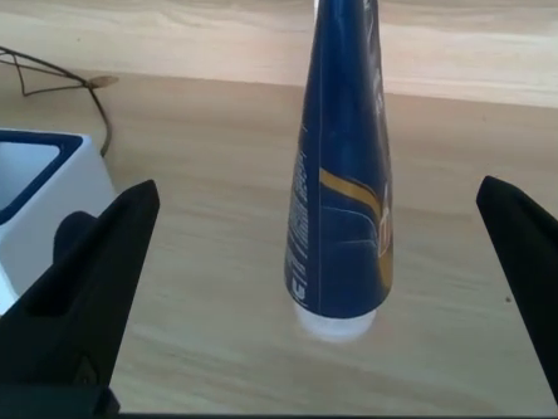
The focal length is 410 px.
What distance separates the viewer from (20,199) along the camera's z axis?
0.807 feet

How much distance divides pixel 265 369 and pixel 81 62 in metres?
0.574

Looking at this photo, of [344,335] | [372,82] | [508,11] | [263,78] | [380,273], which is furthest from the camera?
[263,78]

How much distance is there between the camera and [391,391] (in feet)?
0.659

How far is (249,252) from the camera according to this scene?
0.285m

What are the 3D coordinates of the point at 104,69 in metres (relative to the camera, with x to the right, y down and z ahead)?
(-0.254, -0.203, 0.603)

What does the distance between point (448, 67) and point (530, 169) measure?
0.148 metres

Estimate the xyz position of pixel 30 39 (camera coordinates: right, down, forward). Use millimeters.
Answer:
(-371, -254, 620)

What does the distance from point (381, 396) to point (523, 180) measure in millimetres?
228

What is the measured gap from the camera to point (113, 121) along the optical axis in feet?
1.563

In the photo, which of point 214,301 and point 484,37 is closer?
point 214,301

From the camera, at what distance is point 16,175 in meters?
0.268

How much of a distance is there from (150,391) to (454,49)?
1.338 feet

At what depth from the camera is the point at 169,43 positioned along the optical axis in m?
0.548

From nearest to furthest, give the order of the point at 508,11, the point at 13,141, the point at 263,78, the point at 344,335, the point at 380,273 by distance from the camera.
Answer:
the point at 380,273
the point at 344,335
the point at 13,141
the point at 508,11
the point at 263,78

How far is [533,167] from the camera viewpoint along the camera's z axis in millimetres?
340

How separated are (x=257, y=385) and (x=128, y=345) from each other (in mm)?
78

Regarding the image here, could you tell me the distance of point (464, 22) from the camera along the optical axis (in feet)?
1.295

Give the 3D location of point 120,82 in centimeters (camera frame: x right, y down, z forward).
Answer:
(-22.0, -17.6, 57.4)

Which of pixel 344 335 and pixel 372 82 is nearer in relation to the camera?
pixel 372 82

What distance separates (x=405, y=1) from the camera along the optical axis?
1.314 ft

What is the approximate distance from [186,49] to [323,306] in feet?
1.494

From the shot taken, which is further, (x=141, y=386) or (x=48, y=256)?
(x=48, y=256)
